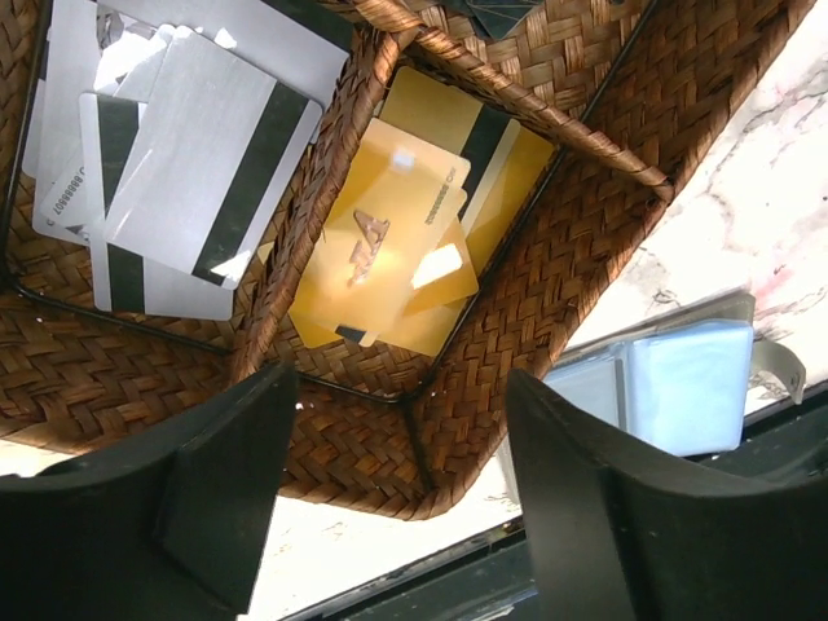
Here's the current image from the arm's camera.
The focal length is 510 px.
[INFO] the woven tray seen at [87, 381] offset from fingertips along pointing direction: 1.6 centimetres
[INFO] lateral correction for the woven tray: 11.1 centimetres to the left
